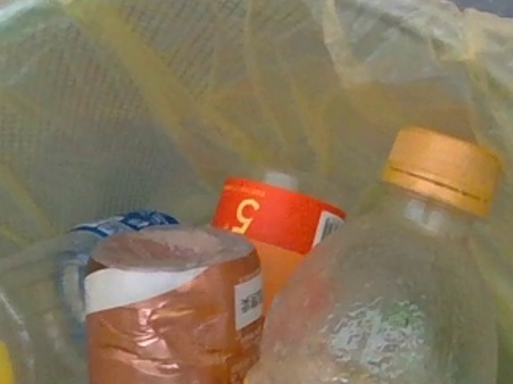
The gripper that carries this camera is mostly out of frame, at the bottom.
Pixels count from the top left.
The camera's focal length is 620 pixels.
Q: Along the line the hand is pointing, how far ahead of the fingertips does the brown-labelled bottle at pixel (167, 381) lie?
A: 6.5 cm from the fingertips.
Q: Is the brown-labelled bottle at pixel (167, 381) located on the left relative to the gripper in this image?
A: yes
